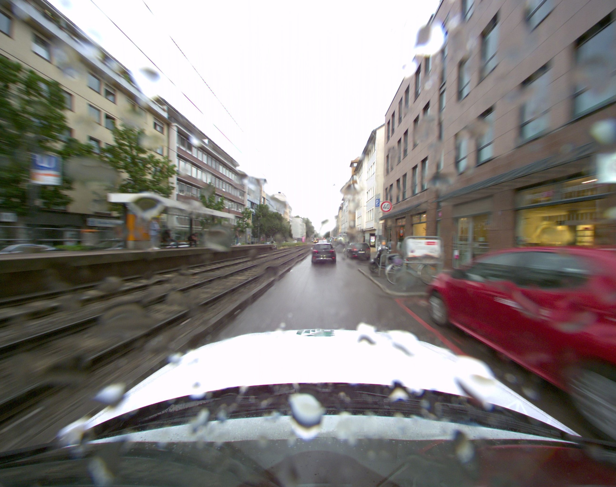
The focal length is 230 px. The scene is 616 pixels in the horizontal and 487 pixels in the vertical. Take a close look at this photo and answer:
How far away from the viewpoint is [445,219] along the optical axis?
1169 centimetres

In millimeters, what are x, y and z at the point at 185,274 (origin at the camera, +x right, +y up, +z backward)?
(-6182, -1551, -11284)

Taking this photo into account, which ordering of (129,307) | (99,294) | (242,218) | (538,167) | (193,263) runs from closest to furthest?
(129,307)
(538,167)
(99,294)
(193,263)
(242,218)

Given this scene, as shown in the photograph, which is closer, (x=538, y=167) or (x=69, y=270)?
(x=538, y=167)

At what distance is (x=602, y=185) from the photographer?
5042mm

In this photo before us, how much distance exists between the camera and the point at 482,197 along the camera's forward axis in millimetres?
9034

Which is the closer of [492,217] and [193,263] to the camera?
[492,217]

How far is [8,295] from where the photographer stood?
646 cm

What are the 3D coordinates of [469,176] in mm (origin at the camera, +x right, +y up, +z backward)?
(6730, 2773, -9902)

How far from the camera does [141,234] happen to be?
1261cm

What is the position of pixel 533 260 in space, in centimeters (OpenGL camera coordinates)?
(248, -20, -259)

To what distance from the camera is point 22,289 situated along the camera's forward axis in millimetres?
6767

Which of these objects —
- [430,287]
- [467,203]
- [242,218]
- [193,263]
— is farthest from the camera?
[242,218]

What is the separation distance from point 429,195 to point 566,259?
1271 cm

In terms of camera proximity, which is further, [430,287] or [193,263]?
[193,263]

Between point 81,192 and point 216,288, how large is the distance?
20580 millimetres

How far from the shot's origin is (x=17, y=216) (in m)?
15.6

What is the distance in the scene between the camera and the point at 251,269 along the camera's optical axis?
43.0 ft

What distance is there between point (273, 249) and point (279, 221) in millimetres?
40394

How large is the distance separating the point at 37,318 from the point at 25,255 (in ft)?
15.7

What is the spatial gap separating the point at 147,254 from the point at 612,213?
49.5 feet

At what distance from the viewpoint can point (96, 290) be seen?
24.4 feet

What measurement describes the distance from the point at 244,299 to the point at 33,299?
18.0ft
